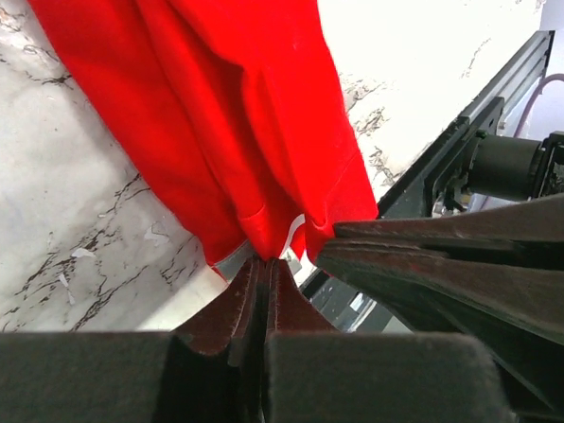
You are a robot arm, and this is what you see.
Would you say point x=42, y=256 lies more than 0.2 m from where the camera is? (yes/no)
no
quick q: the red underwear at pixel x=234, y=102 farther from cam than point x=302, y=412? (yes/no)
yes
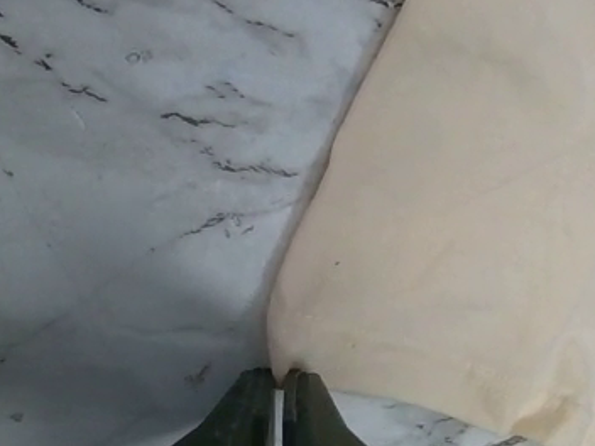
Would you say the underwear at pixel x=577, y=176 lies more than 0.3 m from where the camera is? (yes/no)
no
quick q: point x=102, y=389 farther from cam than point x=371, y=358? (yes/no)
no
